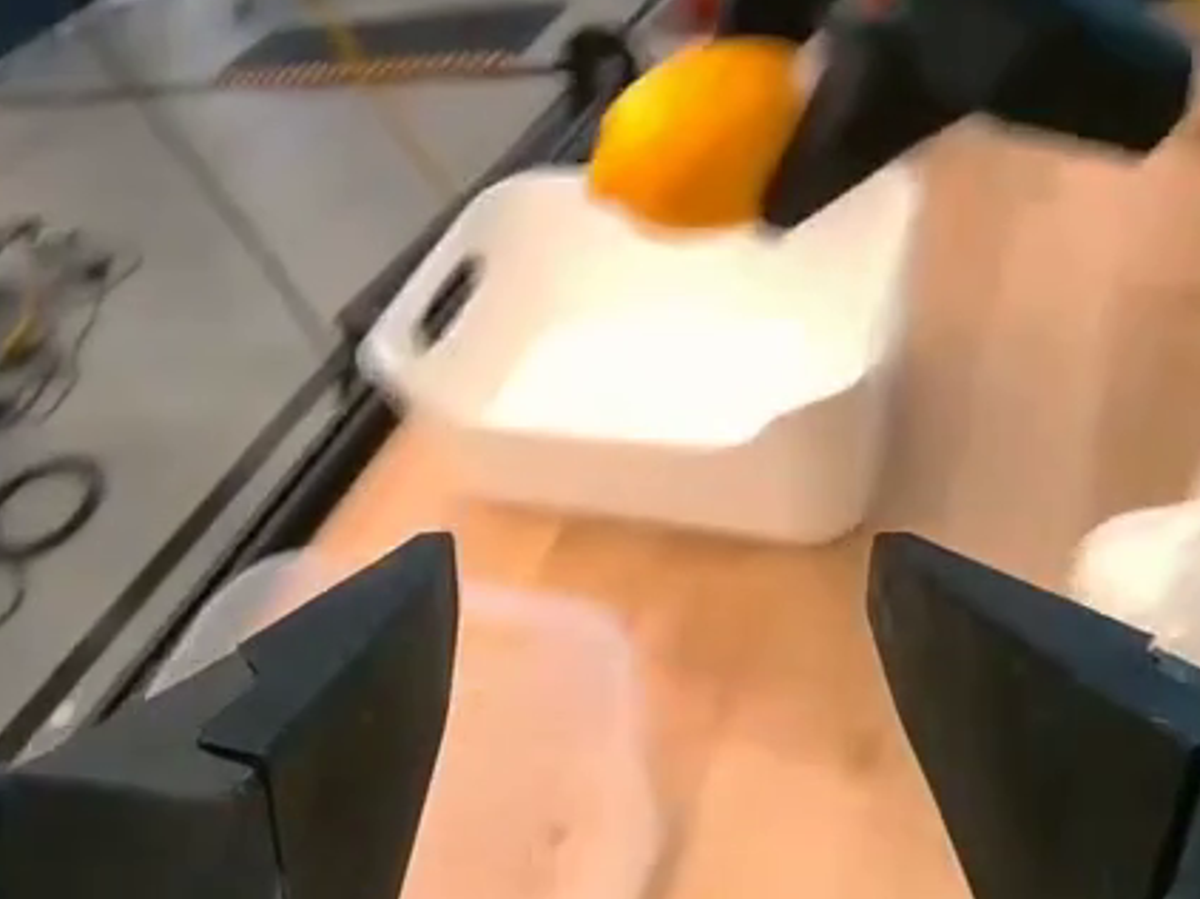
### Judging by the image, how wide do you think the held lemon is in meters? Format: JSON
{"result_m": 0.06}

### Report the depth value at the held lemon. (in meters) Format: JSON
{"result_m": 0.26}

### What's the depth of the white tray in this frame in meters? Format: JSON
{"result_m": 0.42}

